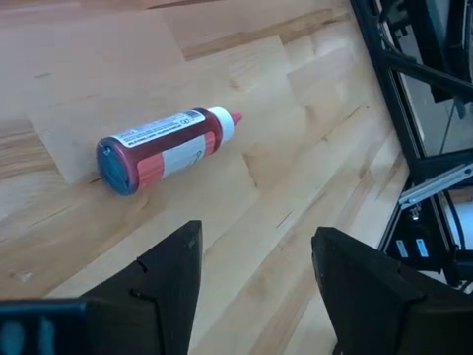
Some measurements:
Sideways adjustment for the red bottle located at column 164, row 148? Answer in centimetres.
left 5.0
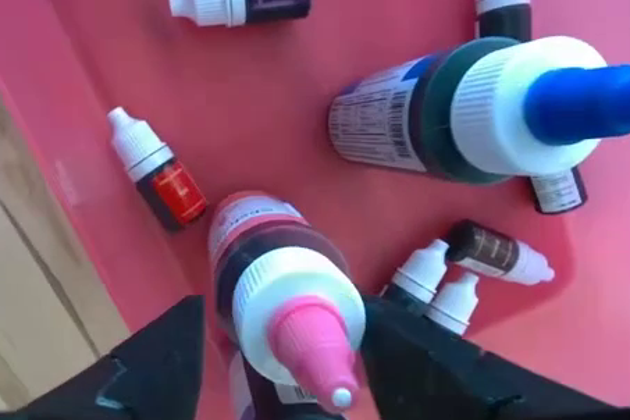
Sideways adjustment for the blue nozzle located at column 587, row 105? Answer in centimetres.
right 4.7
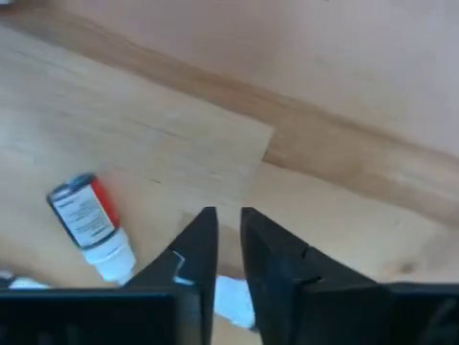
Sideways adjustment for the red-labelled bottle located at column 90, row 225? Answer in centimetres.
left 5.2
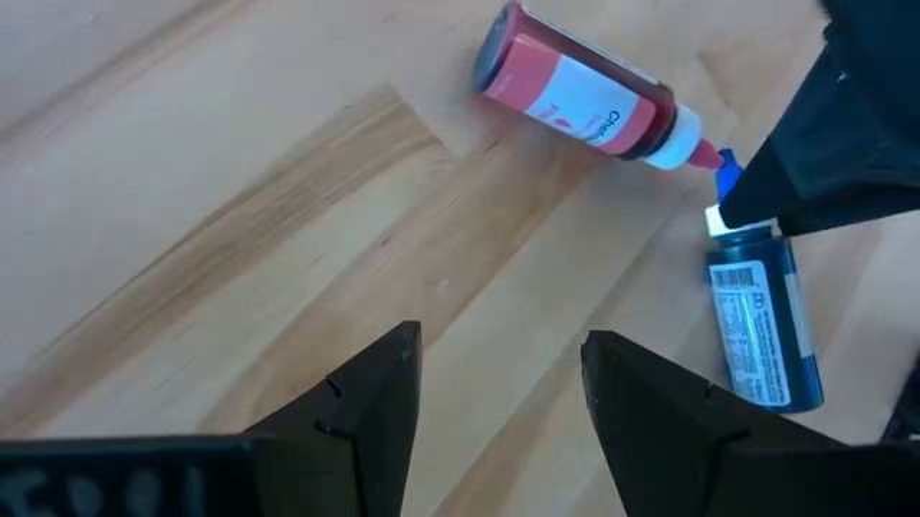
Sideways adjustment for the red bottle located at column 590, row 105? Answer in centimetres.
right 3.8
